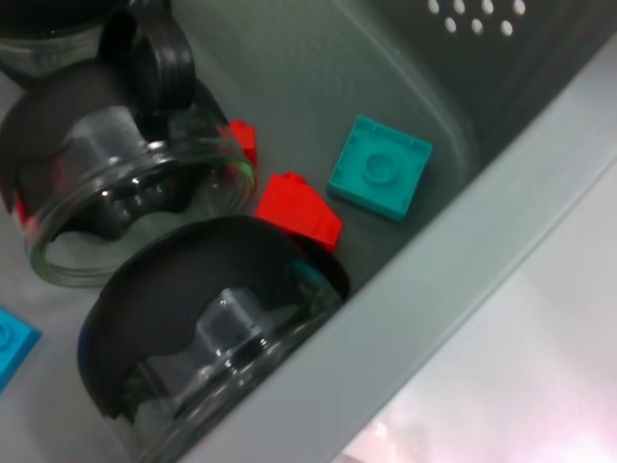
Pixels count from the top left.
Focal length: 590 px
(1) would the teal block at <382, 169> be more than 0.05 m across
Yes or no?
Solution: no
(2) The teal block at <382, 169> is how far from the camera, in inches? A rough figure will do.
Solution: 9 in
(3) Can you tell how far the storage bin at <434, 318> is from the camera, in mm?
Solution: 68 mm
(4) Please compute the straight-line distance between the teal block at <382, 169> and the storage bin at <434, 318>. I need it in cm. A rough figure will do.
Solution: 17 cm
